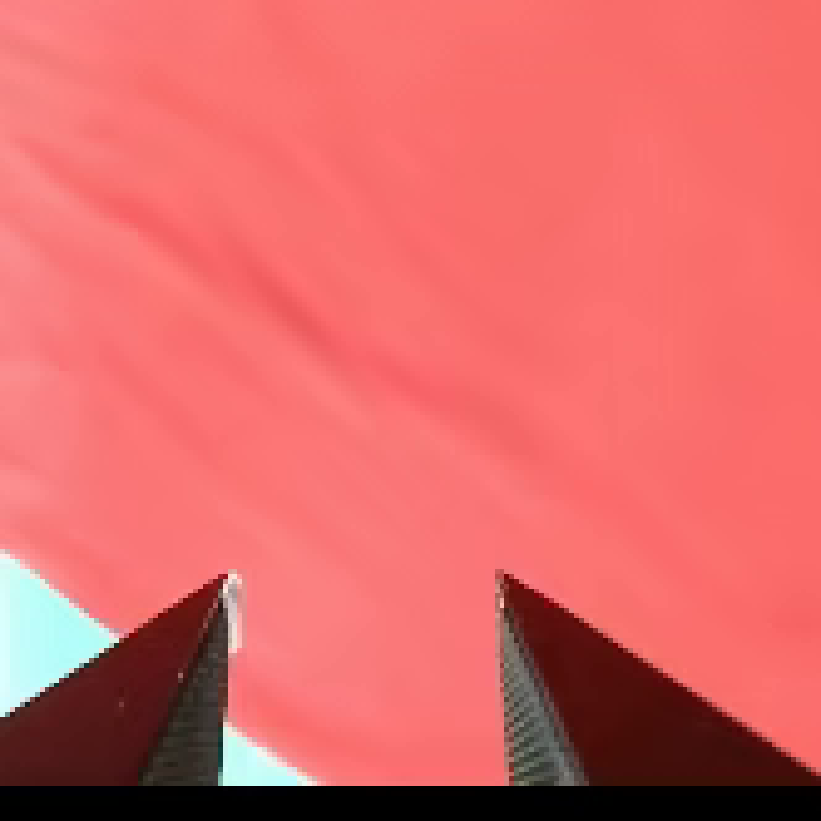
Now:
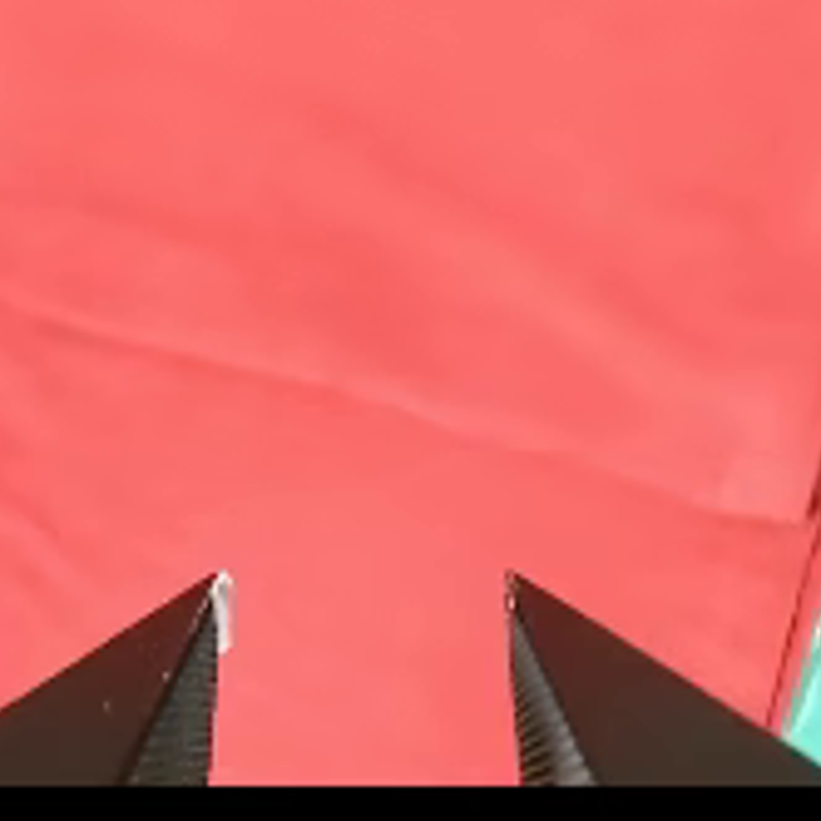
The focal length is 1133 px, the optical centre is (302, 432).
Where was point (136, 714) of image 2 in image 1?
on the gripper
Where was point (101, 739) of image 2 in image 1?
on the gripper
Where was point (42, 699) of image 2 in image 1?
on the gripper
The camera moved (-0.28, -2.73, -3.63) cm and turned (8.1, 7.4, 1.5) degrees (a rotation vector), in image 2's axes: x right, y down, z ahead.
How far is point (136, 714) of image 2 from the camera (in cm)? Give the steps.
Same point in image 1: it moves with the camera, so can't triangulate
Estimated depth ~ 12.3 cm
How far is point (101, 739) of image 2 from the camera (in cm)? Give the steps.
Same point in image 1: it moves with the camera, so can't triangulate
Estimated depth ~ 11.5 cm
